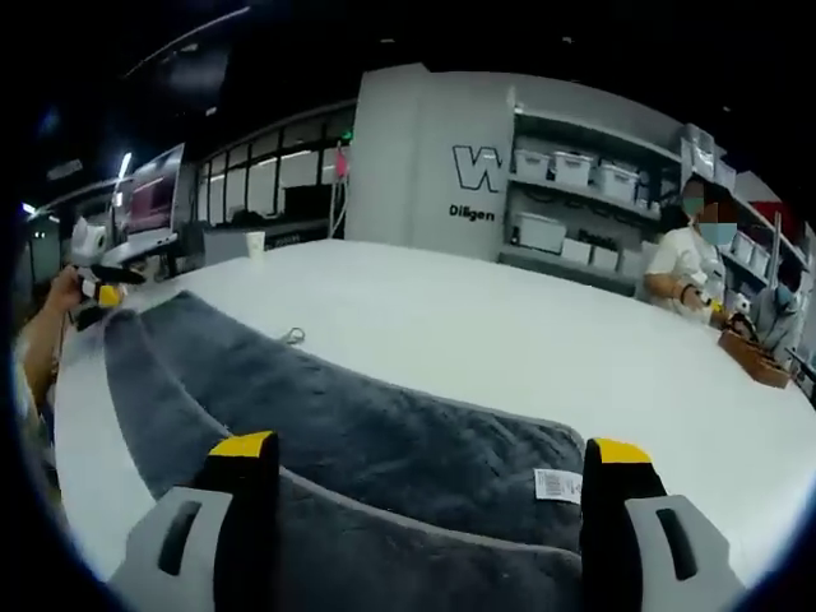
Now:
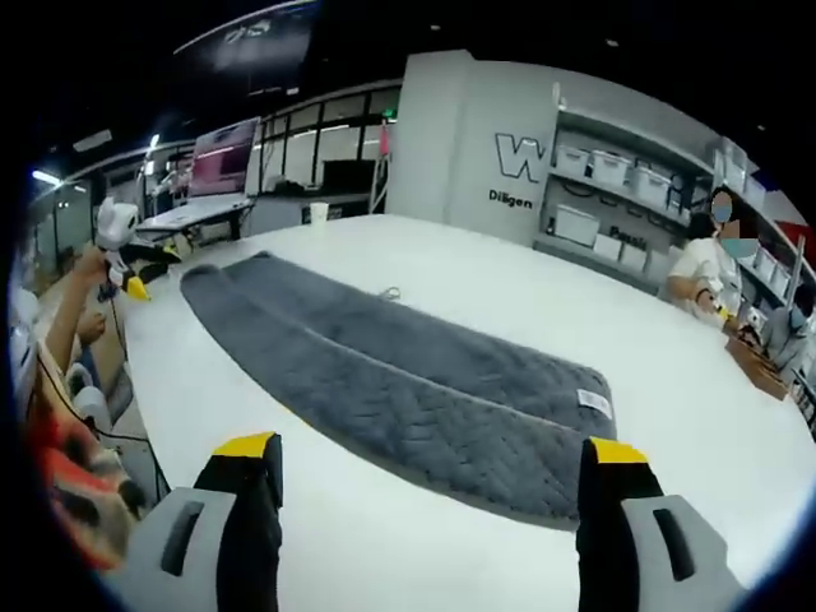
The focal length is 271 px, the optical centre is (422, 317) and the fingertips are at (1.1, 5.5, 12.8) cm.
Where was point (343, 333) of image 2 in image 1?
[218, 395]
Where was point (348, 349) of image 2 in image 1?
[212, 419]
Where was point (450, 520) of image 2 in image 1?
out of view
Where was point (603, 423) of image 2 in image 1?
[573, 518]
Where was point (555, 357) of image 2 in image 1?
[502, 413]
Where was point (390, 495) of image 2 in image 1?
out of view
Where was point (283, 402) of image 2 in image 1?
[148, 486]
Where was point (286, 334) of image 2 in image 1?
[159, 396]
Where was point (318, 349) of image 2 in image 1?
[182, 418]
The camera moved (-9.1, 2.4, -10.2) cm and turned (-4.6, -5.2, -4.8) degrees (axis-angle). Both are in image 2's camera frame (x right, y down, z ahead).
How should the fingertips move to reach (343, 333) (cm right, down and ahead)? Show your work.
Same point in image 1: (218, 395)
Lens distortion: too large to triangulate
Estimated depth ≈ 33.0 cm
Right of the camera ≈ -9.9 cm
Down from the camera ≈ 2.0 cm
From the fingertips = (right, down, depth) - fingertips = (-9.9, 2.0, 33.0) - (1.1, 5.5, 12.8) = (-11.0, -3.5, 20.2) cm
Between the fingers? no
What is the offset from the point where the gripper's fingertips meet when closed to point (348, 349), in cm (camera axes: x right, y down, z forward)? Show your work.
Same point in image 1: (212, 419)
Lens distortion: too large to triangulate
Estimated depth ≈ 30.2 cm
Right of the camera ≈ -8.6 cm
Down from the camera ≈ 3.6 cm
From the fingertips = (right, down, depth) - fingertips = (-8.6, 3.6, 30.2) - (1.1, 5.5, 12.8) = (-9.7, -1.9, 17.4) cm
Between the fingers? no
